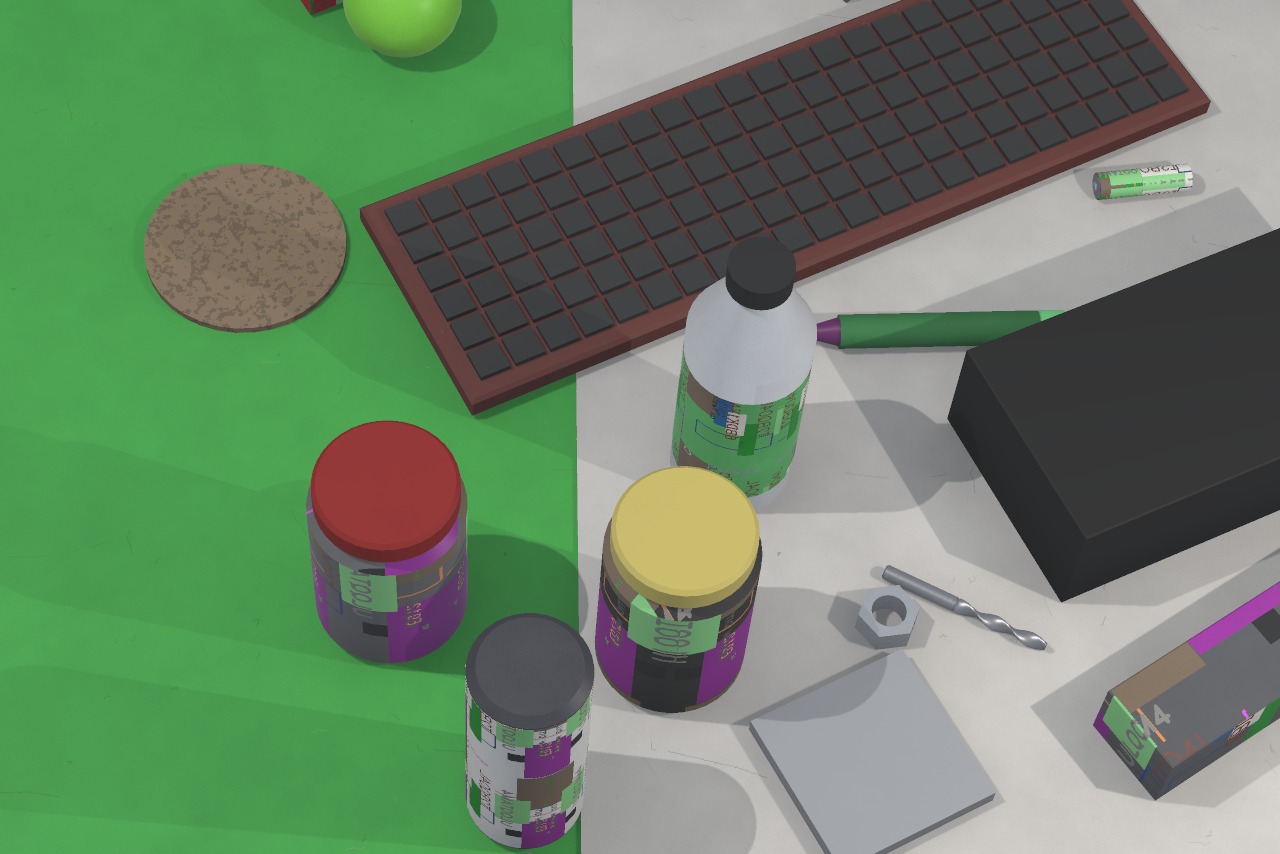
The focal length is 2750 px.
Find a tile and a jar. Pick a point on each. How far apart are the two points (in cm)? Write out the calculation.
Tile: at (871, 759), depth ≈ 125.1 cm
Jar: at (388, 541), depth ≈ 118.2 cm
Difference in the image plane ≈ 23.7 cm
Depth difference = 125.1 - 118.2 = 6.9 cm
Distance = √(difference in the image plane² + depth difference²) = √(23.7² + 6.9²) = 24.7 cm
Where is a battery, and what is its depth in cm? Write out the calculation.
Position in the image: (1142, 181)
Edges: (1093, 186), (1192, 176)
Apparent size = √((1192 - 1093)² + (186 - 176)²) = 100 px
Physical size ≈ 5.3 cm
Distance from the camera = focal length · physical size / apparent size = 2750 · 5.3 / 100 = 145.8 cm
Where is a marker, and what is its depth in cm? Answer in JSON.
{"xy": [925, 328], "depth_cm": 136.6}
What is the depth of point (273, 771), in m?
1.244
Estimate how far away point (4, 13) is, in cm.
146.2
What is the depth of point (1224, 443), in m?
1.284
